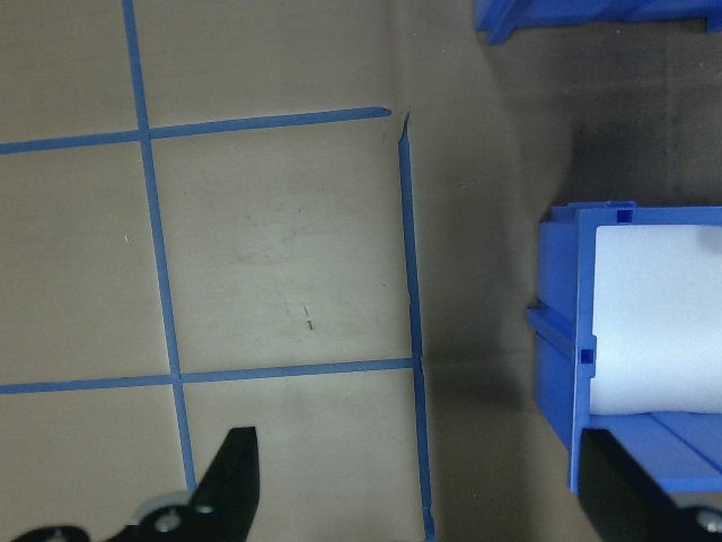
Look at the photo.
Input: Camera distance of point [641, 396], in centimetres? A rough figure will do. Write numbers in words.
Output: Forty-eight centimetres
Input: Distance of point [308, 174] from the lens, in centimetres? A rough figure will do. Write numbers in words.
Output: Forty-eight centimetres
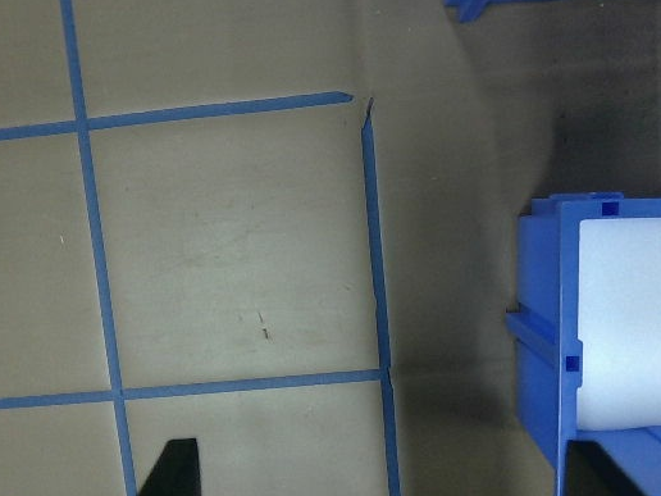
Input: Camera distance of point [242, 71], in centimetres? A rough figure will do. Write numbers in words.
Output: Forty-nine centimetres
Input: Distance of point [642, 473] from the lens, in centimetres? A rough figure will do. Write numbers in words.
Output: Forty-one centimetres
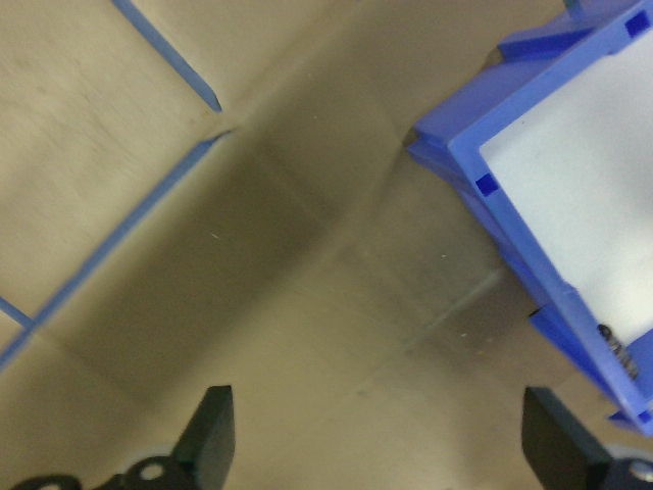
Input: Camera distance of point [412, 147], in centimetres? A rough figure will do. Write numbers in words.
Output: Thirty-six centimetres
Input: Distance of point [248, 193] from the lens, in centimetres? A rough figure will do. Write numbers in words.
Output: Thirty-seven centimetres
